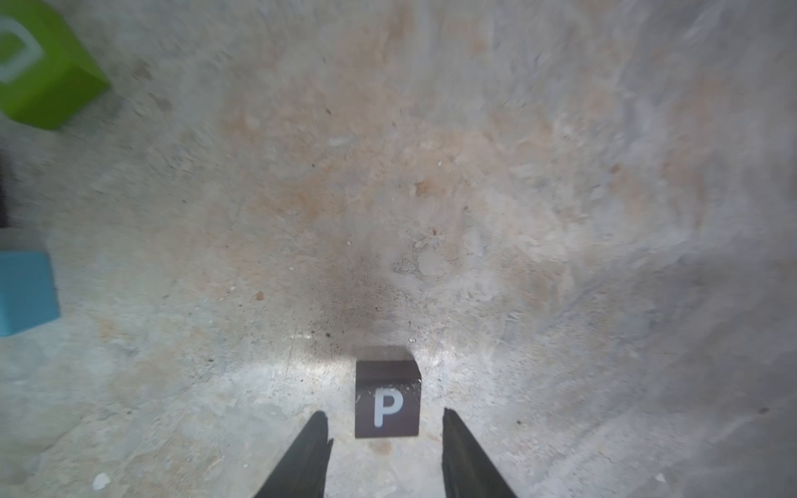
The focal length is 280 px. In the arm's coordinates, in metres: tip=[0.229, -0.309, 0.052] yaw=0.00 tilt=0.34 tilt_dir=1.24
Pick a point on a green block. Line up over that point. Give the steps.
Green block: pixel (62, 84)
Going straight down, the gripper lands at: (380, 374)
Error right in the picture ≈ -0.110 m
Error up in the picture ≈ 0.108 m
Picture right, in the arm's axes = (cos(yaw), sin(yaw)) = (cos(0.00), sin(0.00)) = (1.000, 0.000)
Picture up, in the arm's axes = (-sin(yaw), cos(yaw)) = (0.000, 1.000)
Move = error right · picture right + error up · picture up = -0.110 · (1.000, 0.000) + 0.108 · (0.000, 1.000) = (-0.110, 0.108) m
Target = tip + move = (0.229, -0.309) + (-0.110, 0.108) = (0.119, -0.201) m
Length of the move = √((-0.110)² + 0.108²) = 0.154 m
Lined up already (within 0.02 m)? 0.154 ≥ 0.02, so no
